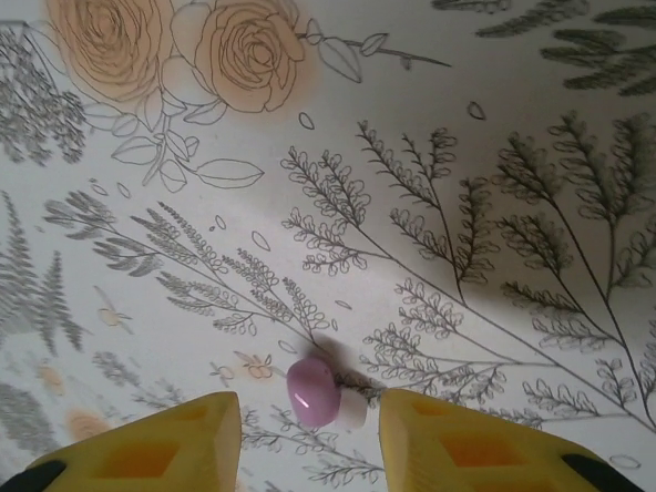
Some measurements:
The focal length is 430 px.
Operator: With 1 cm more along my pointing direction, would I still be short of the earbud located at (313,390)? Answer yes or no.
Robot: Yes
